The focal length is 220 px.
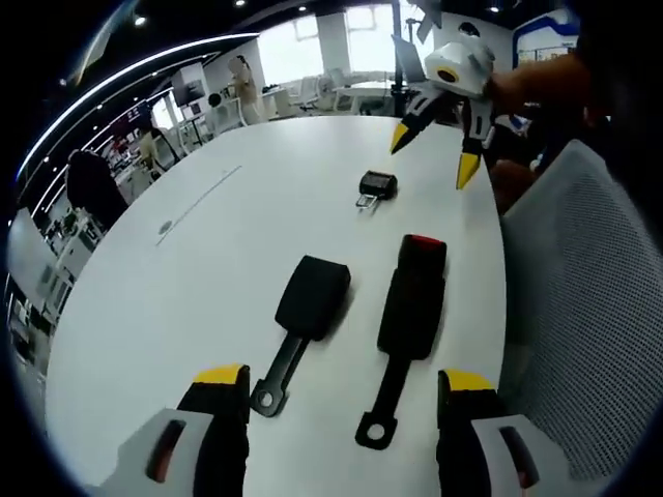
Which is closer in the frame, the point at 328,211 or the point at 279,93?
the point at 328,211

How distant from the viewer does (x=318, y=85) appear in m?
2.733

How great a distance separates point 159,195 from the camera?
0.479 metres

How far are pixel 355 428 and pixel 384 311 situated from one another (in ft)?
0.347

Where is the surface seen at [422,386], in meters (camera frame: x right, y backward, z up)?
(0.071, -0.161, -0.107)

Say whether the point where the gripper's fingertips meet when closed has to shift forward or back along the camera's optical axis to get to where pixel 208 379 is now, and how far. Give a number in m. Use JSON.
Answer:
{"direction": "back", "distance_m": 0.037}

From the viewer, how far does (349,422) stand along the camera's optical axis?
0.148 meters

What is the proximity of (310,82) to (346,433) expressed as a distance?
13.706 ft

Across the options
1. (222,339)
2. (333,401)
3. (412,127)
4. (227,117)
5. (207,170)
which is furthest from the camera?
(227,117)

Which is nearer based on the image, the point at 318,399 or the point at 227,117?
the point at 318,399

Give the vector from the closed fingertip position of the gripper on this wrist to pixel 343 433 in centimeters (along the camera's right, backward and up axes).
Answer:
(-0.1, -2.8, -8.2)

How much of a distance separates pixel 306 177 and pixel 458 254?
0.945ft

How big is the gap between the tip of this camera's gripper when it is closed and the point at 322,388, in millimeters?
76

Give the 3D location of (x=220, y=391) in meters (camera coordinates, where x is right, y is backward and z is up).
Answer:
(-0.051, -0.072, -0.054)

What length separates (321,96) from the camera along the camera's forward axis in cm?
277.1

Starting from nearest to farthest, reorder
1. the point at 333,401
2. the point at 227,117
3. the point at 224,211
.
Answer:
the point at 333,401 < the point at 224,211 < the point at 227,117

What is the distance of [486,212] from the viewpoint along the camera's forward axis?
0.283 meters

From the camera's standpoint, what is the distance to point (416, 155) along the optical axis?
408mm

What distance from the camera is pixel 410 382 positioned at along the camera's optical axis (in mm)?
165

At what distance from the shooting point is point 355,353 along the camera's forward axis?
18.7 cm

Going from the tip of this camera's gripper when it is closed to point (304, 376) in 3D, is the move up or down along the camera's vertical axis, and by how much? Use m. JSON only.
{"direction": "down", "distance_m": 0.042}

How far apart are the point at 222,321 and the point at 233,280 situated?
5.6 cm

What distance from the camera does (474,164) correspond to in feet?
0.696

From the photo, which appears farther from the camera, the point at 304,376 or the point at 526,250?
the point at 526,250

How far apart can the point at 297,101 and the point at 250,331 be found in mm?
4046

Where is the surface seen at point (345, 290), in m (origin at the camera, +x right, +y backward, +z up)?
(0.005, -0.219, -0.027)

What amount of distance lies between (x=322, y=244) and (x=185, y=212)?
33.0cm
